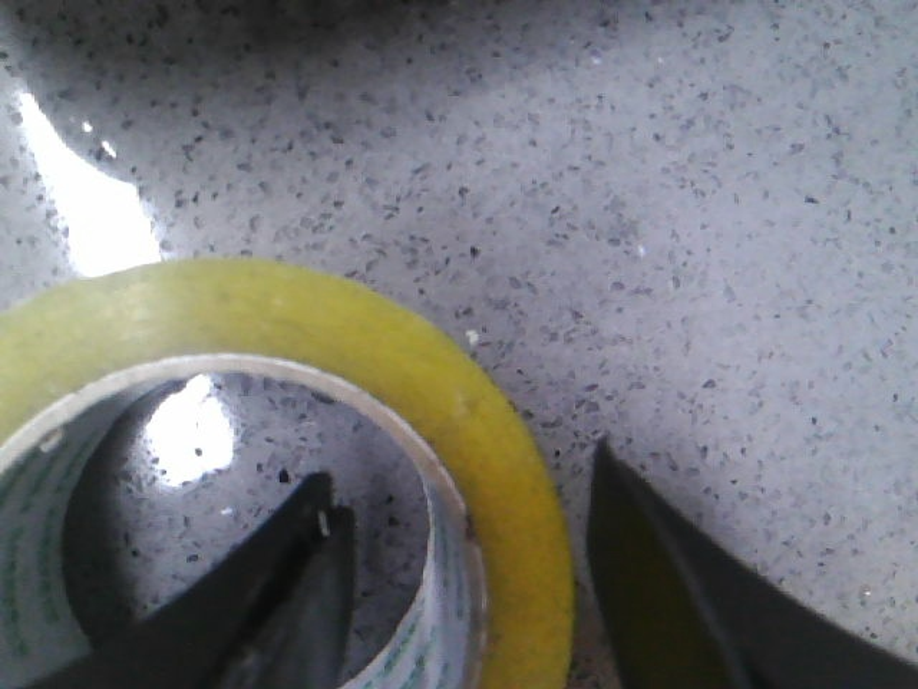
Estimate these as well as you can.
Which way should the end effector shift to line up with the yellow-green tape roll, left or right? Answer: left
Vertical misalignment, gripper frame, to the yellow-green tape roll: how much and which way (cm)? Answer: up: 3.5
